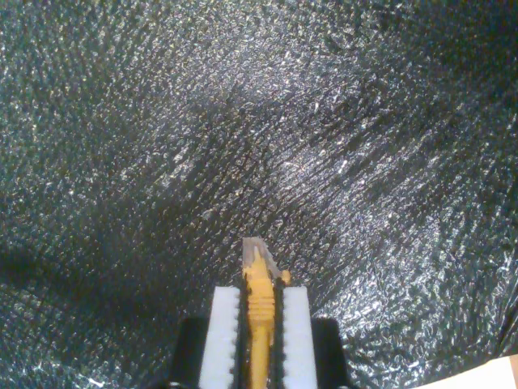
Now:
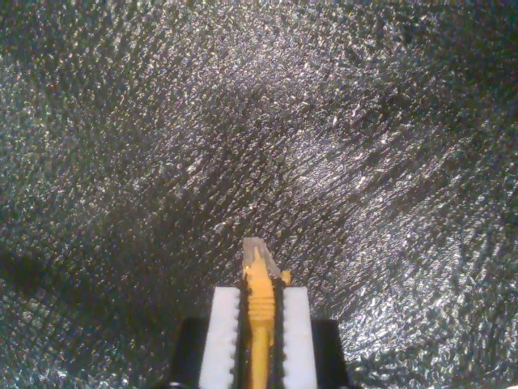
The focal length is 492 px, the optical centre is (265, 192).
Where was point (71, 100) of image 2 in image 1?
[58, 94]
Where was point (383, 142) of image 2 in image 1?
[363, 126]
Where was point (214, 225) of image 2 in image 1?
[202, 212]
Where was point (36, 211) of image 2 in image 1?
[26, 203]
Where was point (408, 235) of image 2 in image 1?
[389, 215]
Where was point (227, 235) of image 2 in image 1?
[215, 221]
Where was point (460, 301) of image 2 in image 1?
[441, 277]
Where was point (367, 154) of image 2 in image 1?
[349, 138]
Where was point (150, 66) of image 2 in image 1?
[135, 58]
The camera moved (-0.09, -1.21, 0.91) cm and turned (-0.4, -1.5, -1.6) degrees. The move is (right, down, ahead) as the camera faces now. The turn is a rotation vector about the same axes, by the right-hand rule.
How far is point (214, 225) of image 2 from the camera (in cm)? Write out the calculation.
Match in image 1: (202, 212)
Lens distortion: small
Corrected for the turn = (202, 212) rotated by (0.4, 1.5, 1.6) degrees = (215, 207)
Parallax in y = 207 - 225 = -18 px
Pixels from centre = 207 - 192 = 15 px
Depth = (focal length × move down - pixels from centre × move ahead) / parallax = (492 × (-1.21) - 15 × 0.91) / (-18) = (-595.32 - 13.65) / (-18) = -608.97 / (-18) = 33.8 cm
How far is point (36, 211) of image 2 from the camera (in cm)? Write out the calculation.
Match in image 1: (26, 203)
Lens distortion: small
Corrected for the turn = (26, 203) rotated by (0.4, 1.5, 1.6) degrees = (42, 193)
Parallax in y = 193 - 211 = -18 px
Pixels from centre = 193 - 192 = 1 px
Depth = (focal length × move down - pixels from centre × move ahead) / parallax = (492 × (-1.21) - 1 × 0.91) / (-18) = (-595.32 - 0.91) / (-18) = -596.23 / (-18) = 33.1 cm
